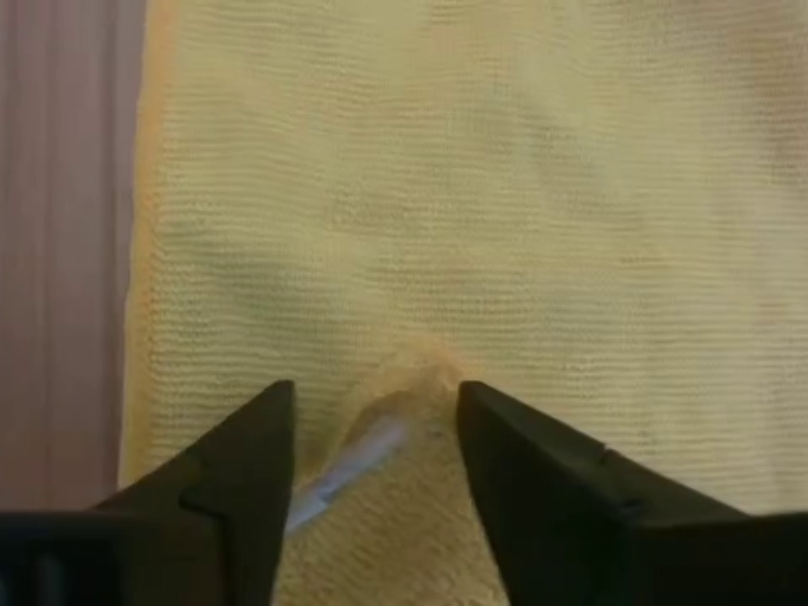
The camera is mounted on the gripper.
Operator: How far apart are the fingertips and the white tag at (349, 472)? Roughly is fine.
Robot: 15 mm
